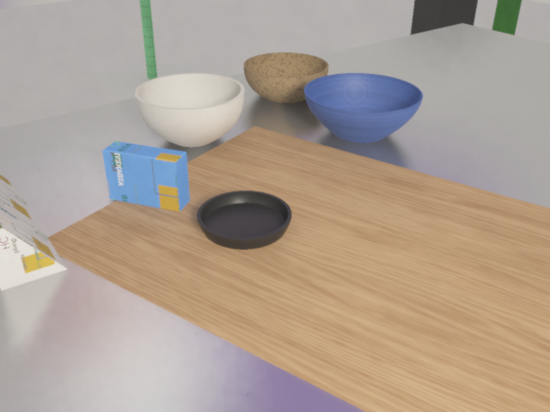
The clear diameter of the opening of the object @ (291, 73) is 3 in.
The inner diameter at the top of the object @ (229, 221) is 2 in.
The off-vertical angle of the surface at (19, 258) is 0°.
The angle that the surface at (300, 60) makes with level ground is 83°.
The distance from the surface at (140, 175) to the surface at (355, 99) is 9 in.
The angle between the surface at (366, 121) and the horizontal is 69°.
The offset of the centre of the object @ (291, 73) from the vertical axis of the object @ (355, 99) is 4 in.
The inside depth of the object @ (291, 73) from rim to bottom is 1 in.
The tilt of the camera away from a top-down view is 60°.
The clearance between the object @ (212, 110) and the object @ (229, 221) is 3 in.
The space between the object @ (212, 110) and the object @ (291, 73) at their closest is 2 in.
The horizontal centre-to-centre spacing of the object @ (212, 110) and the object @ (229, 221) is 6 in.
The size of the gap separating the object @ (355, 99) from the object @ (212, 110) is 2 in.
